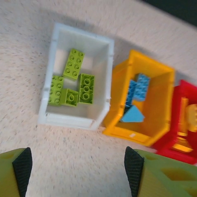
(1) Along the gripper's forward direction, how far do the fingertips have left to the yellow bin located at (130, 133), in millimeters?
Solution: 201 mm
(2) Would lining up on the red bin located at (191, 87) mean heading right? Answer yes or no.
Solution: yes
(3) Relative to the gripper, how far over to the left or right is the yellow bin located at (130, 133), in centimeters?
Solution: right 10.9 cm
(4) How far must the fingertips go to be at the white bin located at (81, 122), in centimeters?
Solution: 21.5 cm
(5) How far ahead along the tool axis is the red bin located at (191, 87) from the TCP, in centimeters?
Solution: 27.1 cm
